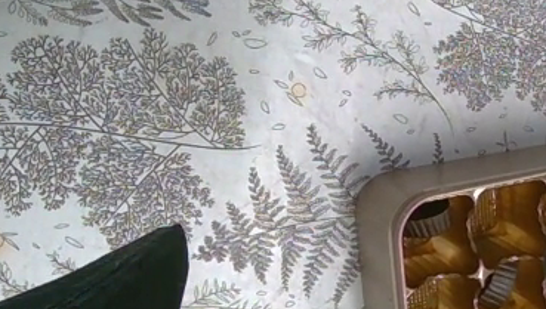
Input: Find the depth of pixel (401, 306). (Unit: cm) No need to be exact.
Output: I'd estimate 30 centimeters.
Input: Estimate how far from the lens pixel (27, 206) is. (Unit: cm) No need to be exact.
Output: I'd say 31 centimeters.
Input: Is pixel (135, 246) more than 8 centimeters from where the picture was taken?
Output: yep
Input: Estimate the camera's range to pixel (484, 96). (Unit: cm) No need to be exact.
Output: 35 centimeters from the camera.
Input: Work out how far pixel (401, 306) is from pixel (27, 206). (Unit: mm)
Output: Somewhere around 180 millimeters.
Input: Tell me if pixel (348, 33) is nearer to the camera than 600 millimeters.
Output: yep
